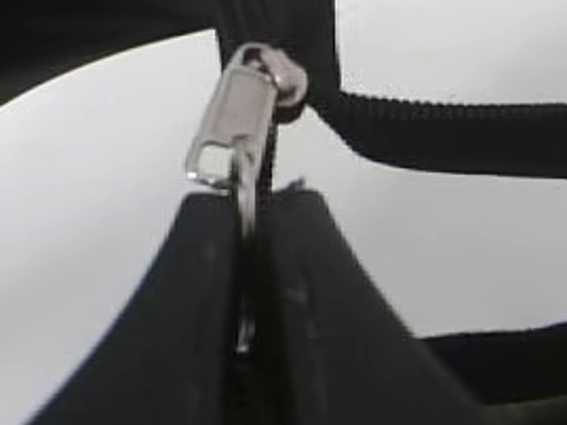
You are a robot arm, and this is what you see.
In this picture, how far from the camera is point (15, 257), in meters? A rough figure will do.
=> 0.51
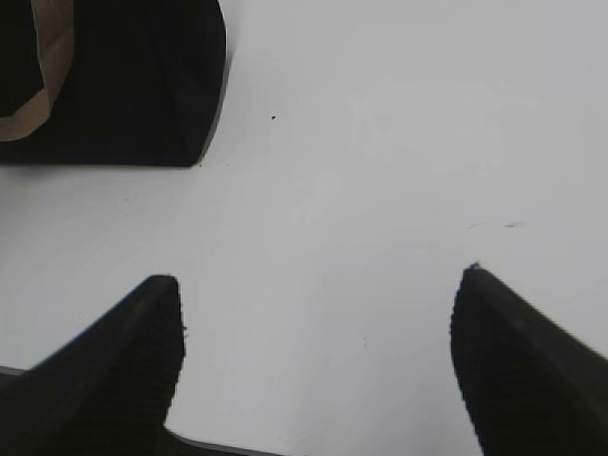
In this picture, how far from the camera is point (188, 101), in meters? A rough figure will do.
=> 0.41
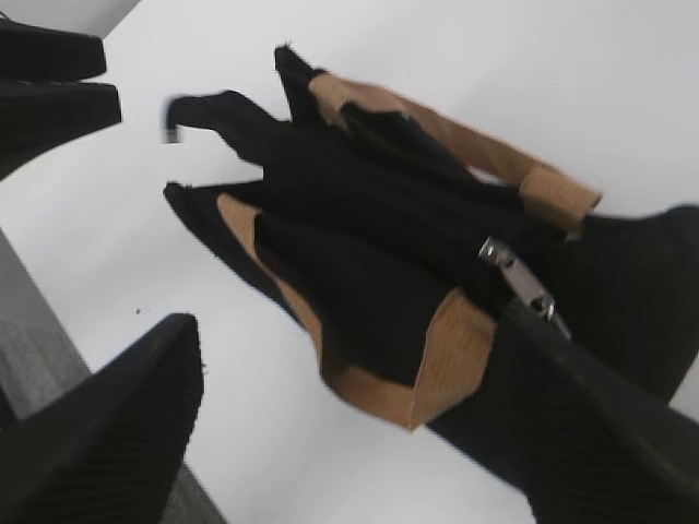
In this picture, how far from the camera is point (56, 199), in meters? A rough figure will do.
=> 0.64
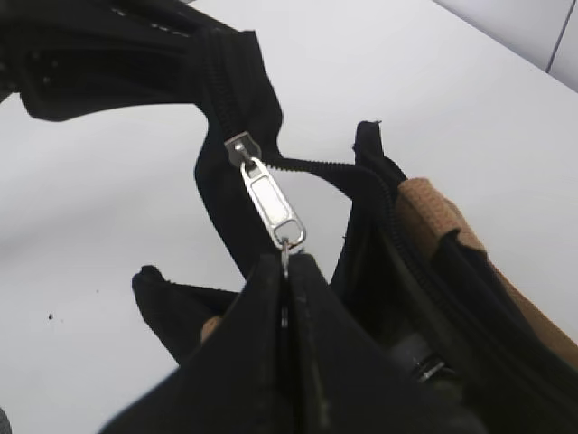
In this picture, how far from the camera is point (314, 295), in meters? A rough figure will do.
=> 0.09
